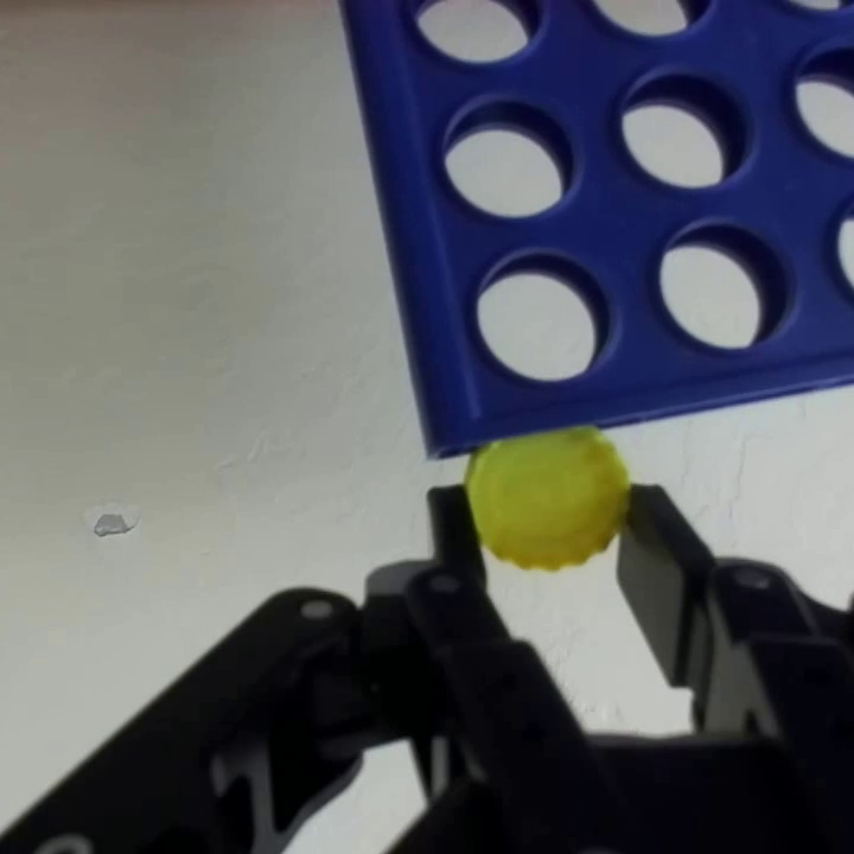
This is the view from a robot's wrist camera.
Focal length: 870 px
How wide do my fingers need to spread to hold the yellow disc? ~1.1 inches.
Please report the distance between the lens and the blue rack at [555, 93]. ~6.2 inches.
how far away is the yellow disc from the camera in this shot ~6.1 inches.
